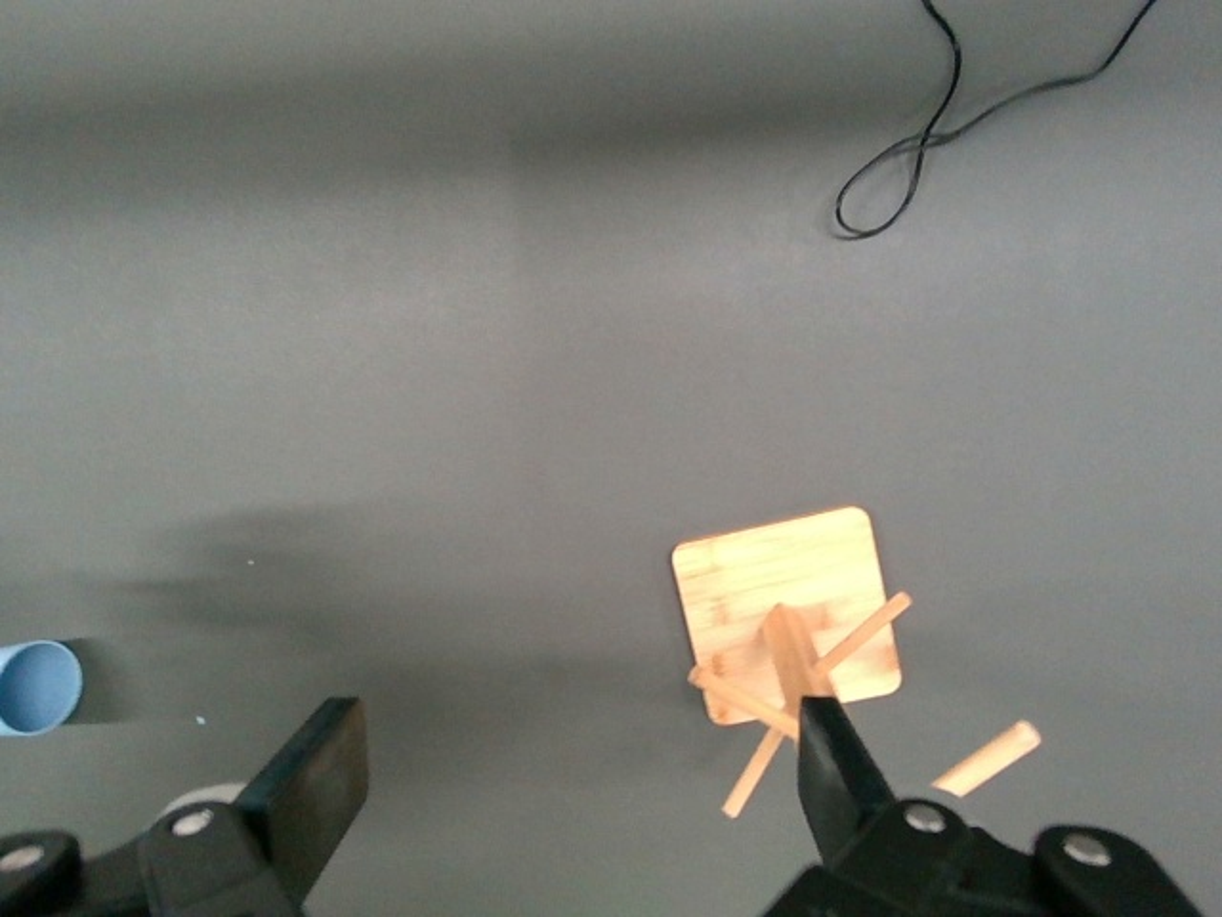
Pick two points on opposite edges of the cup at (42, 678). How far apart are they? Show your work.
True size ≈ 8.1 cm
Edges: (42, 640), (42, 732)
Size in the image = 732 − 640 = 92 px
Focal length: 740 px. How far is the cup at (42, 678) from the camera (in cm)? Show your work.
Depth = focal length × true size / size in the image = 740 × 8.1 / 92 = 65.2 cm
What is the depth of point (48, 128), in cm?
61.2
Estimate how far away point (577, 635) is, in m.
0.636
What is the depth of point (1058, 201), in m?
0.561
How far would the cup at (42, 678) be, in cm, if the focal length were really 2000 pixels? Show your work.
Depth = focal length × true size / size in the image = 2000 × 8.1 / 92 = 176.1 cm
